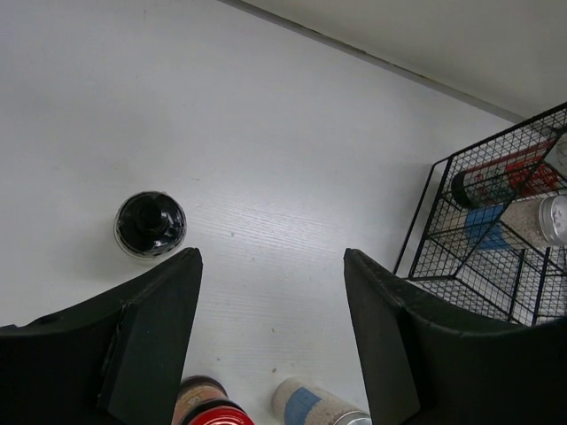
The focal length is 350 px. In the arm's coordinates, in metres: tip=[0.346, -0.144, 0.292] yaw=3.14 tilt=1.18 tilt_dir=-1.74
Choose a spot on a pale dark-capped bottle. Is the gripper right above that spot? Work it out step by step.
Pale dark-capped bottle: at (150, 224)
Spot straight below the gripper: (190, 289)
Gap right in the picture ≈ -0.050 m
Gap up in the picture ≈ 0.046 m
Picture right, in the arm's axes = (cos(yaw), sin(yaw)) = (cos(3.14), sin(3.14)) = (-1.000, 0.002)
Picture up, in the arm's axes = (-sin(yaw), cos(yaw)) = (-0.002, -1.000)
Move = gap right * picture right + gap up * picture up = -0.050 * (-1.000, 0.002) + 0.046 * (-0.002, -1.000) = (0.050, -0.046) m
New position = tip + move = (0.346, -0.144) + (0.050, -0.046) = (0.396, -0.190) m
Length of the move = sqrt(0.050^2 + (-0.046)^2) = 0.068 m
Lined up (within 0.02 m)? 0.068 >= 0.02, so no
